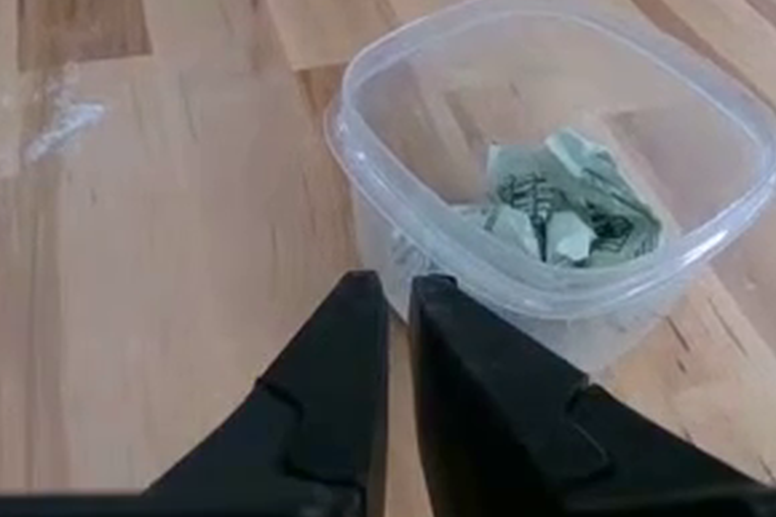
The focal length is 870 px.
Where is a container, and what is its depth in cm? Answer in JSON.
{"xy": [520, 65], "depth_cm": 29.5}
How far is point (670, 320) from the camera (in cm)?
22.0
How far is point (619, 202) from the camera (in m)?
0.213
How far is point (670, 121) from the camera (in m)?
0.278
